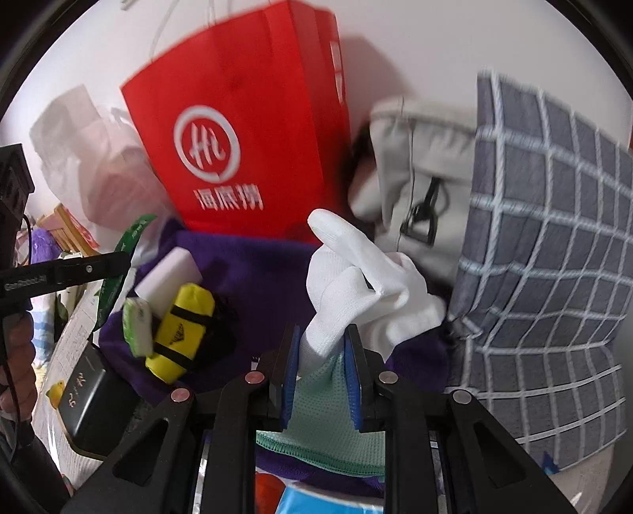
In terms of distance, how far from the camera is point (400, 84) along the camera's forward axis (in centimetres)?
21.1

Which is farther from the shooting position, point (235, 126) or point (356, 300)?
point (235, 126)

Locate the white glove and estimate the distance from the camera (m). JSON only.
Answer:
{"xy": [356, 285], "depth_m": 0.122}

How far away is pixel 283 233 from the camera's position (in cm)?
26.2

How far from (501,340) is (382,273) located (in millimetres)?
144

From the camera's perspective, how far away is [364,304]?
0.117 m

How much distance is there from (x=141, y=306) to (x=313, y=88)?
25.1 cm

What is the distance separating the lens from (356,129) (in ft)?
0.836

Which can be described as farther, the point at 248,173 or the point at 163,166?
the point at 163,166

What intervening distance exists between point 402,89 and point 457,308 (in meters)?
0.244

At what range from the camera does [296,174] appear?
0.672ft

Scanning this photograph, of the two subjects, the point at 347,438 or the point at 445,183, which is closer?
the point at 347,438

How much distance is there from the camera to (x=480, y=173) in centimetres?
11.6

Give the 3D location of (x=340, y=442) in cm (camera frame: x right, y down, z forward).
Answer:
(0.9, 8.4, 9.6)

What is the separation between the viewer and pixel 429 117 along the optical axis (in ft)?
0.475

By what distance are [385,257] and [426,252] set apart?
0.099 m

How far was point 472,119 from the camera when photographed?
0.131 meters

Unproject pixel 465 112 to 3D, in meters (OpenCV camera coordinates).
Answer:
(0.109, -0.119, 0.132)
